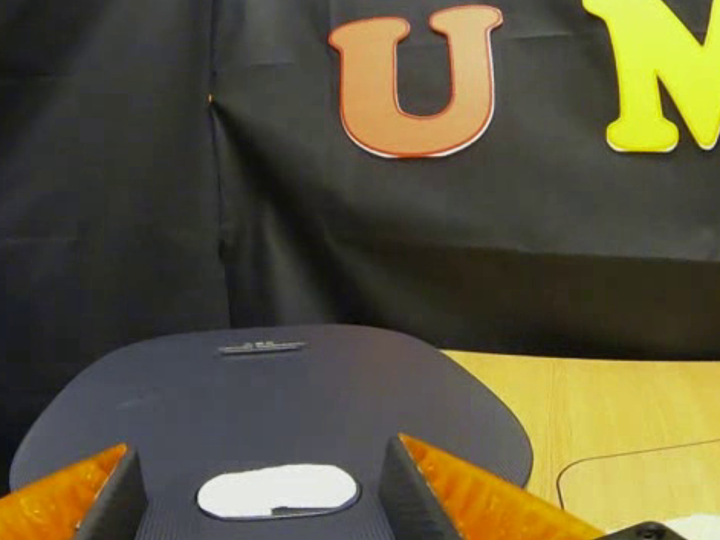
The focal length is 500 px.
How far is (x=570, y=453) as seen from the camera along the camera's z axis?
44.2cm

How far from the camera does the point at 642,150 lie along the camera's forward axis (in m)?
0.58

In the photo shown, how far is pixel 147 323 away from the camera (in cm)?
88.9

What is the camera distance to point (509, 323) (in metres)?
0.73

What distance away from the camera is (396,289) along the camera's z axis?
31.21 inches

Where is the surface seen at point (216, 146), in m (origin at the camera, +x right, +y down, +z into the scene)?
(-0.283, -0.284, 0.914)

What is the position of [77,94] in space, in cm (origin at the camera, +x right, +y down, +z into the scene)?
(-49.8, -36.5, 71.4)

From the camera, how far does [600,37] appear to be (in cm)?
56.6

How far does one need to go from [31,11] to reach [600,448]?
1123mm

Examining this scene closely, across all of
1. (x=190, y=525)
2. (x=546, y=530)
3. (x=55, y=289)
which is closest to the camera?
(x=546, y=530)

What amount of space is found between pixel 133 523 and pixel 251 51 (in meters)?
0.94

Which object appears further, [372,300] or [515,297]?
[372,300]

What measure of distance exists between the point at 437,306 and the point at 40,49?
862 mm

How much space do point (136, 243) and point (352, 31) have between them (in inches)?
23.75

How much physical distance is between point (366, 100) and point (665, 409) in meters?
0.69

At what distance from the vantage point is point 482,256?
0.71m

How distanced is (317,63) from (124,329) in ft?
2.24

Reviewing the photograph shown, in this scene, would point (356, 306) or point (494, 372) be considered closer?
point (494, 372)

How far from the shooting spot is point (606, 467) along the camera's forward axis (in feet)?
1.33

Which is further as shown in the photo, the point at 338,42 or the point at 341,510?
the point at 338,42

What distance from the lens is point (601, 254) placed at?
0.64 m

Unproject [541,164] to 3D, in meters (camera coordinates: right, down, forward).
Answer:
(0.268, -0.167, 0.655)

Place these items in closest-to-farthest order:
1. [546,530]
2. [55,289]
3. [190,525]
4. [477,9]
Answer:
[546,530], [190,525], [477,9], [55,289]
